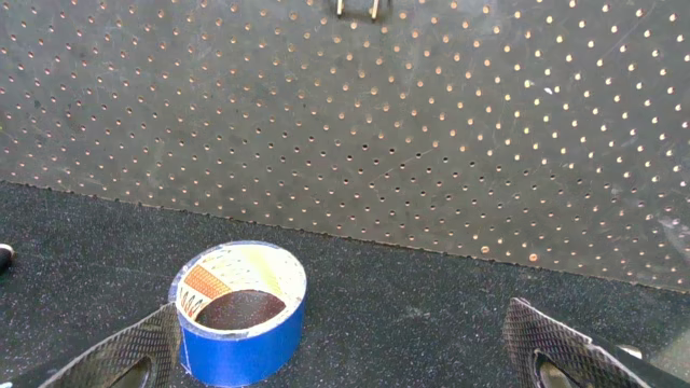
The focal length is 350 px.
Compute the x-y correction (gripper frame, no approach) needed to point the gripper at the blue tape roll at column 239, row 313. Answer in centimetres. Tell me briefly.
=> It's 8.5 cm left and 13.9 cm down.
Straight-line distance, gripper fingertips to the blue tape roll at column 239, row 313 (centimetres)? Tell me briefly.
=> Approximately 20.7 cm.
